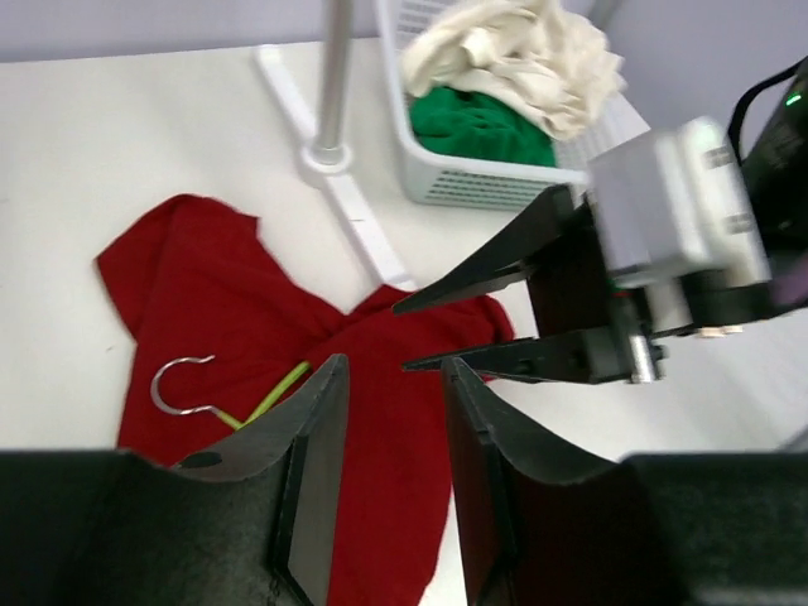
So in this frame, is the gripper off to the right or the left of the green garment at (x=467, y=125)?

left

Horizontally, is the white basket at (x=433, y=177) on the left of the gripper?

no

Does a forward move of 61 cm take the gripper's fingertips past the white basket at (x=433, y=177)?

yes

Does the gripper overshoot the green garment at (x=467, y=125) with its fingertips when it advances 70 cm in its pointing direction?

yes

